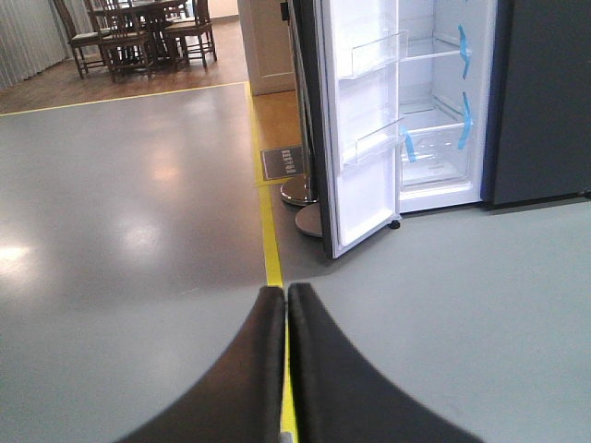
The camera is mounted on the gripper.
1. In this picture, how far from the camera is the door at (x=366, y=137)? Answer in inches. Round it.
60 in.
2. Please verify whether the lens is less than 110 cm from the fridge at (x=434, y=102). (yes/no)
No
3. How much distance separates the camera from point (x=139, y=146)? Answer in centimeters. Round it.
The depth is 319 cm.
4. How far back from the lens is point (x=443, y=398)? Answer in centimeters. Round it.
Estimated at 113 cm.
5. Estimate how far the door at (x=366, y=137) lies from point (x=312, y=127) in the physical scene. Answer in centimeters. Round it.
Roughly 21 cm in a straight line.
